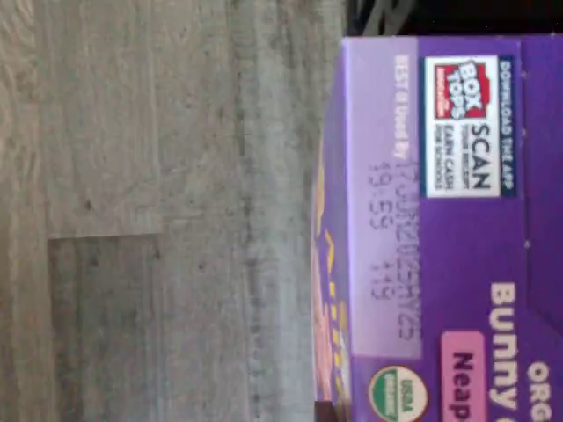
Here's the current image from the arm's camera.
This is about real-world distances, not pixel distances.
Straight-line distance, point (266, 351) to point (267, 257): 7.0 cm.
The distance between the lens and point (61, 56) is 39.3 cm.
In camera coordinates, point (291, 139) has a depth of 39.6 cm.
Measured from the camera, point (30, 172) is 39.3 cm away.
